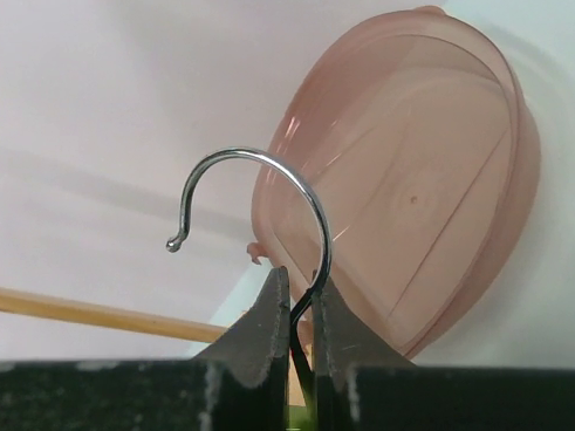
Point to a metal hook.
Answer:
(323, 230)

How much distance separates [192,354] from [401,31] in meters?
0.78

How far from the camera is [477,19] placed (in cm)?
58.1

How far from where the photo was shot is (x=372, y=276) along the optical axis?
589 mm

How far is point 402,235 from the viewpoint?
0.57 metres

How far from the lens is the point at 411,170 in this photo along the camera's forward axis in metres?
0.59

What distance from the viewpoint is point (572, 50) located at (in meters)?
0.46

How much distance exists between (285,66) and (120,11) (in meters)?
0.22

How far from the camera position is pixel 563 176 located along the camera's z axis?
0.42m

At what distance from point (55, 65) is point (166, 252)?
349mm

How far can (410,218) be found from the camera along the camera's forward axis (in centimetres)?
56.7

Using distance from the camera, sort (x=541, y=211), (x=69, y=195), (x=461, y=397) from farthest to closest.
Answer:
(x=69, y=195) → (x=541, y=211) → (x=461, y=397)

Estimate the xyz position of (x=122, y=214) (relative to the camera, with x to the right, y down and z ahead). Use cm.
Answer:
(-26.1, 0.0, 73.8)

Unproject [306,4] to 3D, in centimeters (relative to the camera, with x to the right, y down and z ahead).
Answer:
(2.5, -27.6, 60.6)

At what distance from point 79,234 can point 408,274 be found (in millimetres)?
519

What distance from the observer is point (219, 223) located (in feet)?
2.62

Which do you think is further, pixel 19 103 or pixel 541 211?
pixel 19 103

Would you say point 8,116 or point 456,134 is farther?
point 8,116
